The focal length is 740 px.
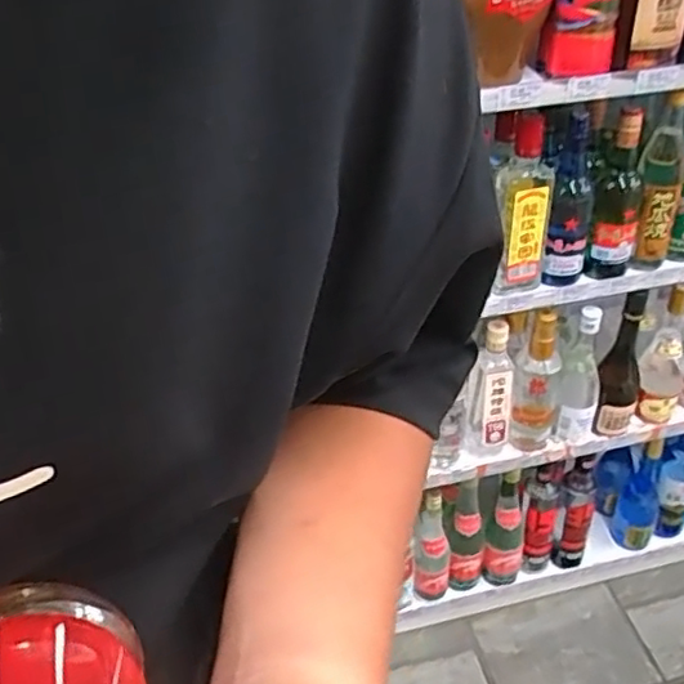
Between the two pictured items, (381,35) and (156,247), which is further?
(381,35)

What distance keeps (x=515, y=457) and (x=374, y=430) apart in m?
0.950

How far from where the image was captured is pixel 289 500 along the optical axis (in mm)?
300

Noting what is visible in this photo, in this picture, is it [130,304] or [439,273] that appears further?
[439,273]

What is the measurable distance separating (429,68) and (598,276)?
90.6 centimetres

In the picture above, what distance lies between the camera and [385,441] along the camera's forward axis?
31.9 cm

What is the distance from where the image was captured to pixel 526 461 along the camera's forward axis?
1217 millimetres

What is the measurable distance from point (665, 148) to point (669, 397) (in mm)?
422

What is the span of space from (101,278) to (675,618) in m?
1.526

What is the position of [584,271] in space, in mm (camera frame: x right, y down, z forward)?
(350, -102, 1060)

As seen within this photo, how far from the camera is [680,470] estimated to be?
53.95 inches

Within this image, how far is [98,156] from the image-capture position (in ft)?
0.581

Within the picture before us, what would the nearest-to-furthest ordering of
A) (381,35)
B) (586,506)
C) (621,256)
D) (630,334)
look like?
(381,35)
(621,256)
(630,334)
(586,506)

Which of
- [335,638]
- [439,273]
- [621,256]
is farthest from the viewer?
[621,256]

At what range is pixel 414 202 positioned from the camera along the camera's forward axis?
0.244m

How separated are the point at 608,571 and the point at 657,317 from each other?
550 millimetres

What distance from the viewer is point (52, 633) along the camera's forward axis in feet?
0.692

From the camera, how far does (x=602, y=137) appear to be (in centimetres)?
101.9

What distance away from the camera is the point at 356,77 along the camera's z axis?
0.217 m

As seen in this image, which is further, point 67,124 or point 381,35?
point 381,35

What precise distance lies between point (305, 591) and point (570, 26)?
789 millimetres

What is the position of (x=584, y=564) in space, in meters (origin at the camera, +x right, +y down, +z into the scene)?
(0.469, 0.431, 1.439)

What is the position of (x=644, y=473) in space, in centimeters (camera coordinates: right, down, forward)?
(58.2, 25.2, 142.0)
